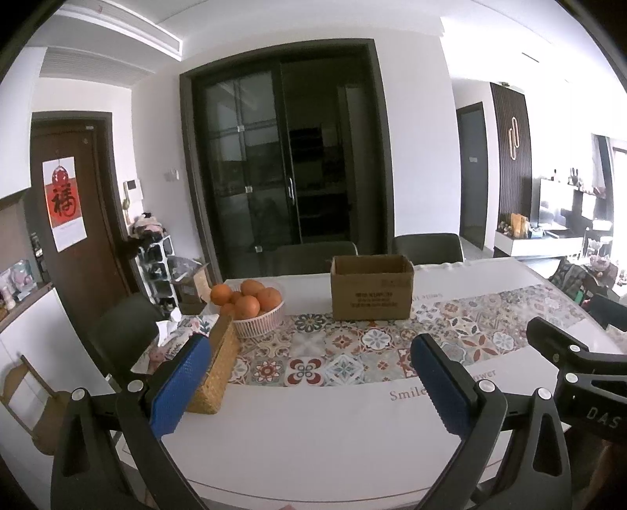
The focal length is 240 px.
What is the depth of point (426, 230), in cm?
177.2
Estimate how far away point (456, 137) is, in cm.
143.8
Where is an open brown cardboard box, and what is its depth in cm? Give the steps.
Position in the image: (371, 287)
Edge pixels: (331, 288), (413, 287)
Apparent size = √((413 − 331)² + (288 − 287)²) = 82 px
Actual size ≈ 23.3 cm
Distance = focal length × actual size / apparent size = 240 × 23.3 / 82 = 68.2 cm
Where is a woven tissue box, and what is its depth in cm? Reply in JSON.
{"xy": [217, 364], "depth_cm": 48.1}
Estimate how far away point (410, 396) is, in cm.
42.9
